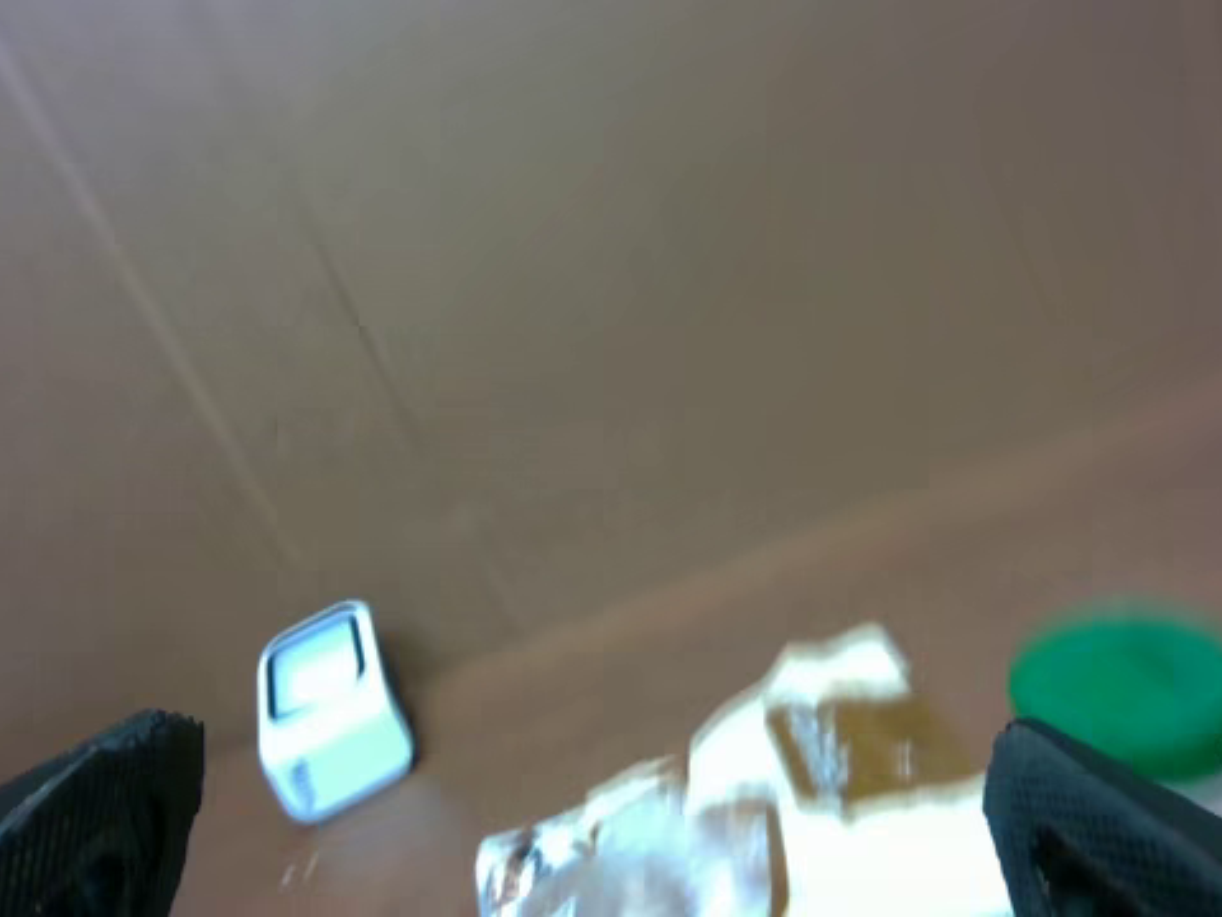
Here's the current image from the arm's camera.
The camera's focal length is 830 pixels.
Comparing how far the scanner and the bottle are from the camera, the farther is the scanner.
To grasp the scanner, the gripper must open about 95 millimeters.
